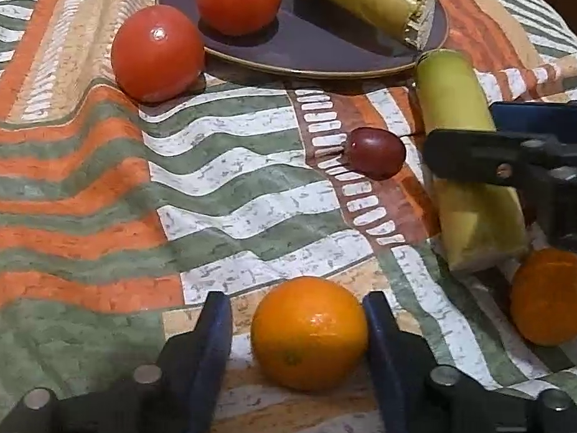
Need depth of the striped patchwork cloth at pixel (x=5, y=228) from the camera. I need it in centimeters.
12.3 centimeters.
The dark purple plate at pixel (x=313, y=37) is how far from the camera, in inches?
8.4 inches.
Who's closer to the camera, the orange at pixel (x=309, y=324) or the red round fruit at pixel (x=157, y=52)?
The orange.
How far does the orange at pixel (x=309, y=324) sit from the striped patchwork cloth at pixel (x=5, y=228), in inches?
5.0 inches.
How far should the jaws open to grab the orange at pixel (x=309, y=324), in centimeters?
3.2 centimeters.
